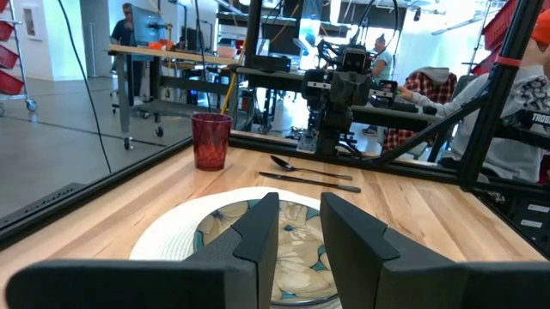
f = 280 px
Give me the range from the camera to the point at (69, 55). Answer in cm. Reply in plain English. The point at (69, 55) is at a depth of 483.0 cm.
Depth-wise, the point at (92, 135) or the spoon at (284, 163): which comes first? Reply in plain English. Out of the point at (92, 135) and the spoon at (284, 163), closest to the camera is the spoon at (284, 163).
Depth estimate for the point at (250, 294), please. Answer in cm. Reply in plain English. The distance from the camera to the point at (250, 294) is 5.2 cm.
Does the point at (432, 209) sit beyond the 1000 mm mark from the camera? no
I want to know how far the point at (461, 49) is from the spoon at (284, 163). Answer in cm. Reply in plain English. The vector from the point at (461, 49) to the spoon at (284, 163) has a length of 440.3 cm.
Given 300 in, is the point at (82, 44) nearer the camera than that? yes
